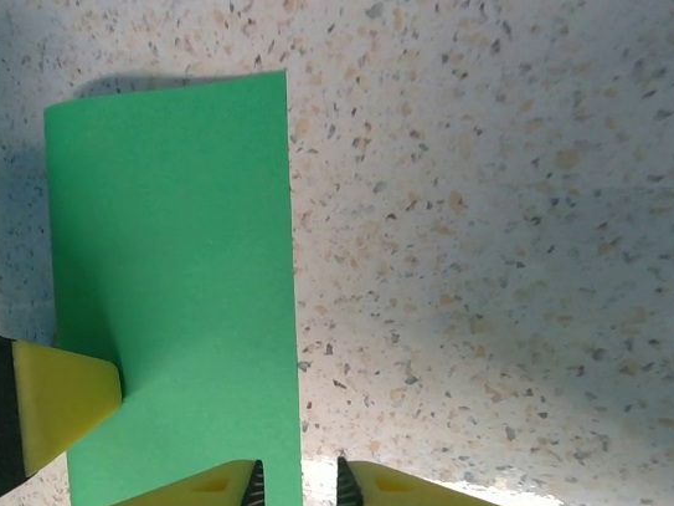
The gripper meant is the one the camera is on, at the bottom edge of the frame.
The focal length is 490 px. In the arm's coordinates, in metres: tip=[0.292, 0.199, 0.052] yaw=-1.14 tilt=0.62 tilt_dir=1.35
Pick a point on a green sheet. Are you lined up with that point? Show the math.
Green sheet: pixel (169, 180)
Going straight down, the gripper lands at: (382, 416)
Gap right in the picture ≈ -0.073 m
Gap up in the picture ≈ 0.068 m
Picture right, in the arm's axes = (cos(yaw), sin(yaw)) = (cos(-1.14), sin(-1.14)) = (0.418, -0.909)
Picture up, in the arm's axes = (-sin(yaw), cos(yaw)) = (0.909, 0.418)
Move = gap right × picture right + gap up × picture up = -0.073 × (0.418, -0.909) + 0.068 × (0.909, 0.418) = (0.031, 0.095) m
Goal = tip + move = (0.292, 0.199) + (0.031, 0.095) = (0.323, 0.294) m
Length of the move = √(0.031² + 0.095²) = 0.100 m
Lined up (within 0.02 m)? 0.100 ≥ 0.02, so no
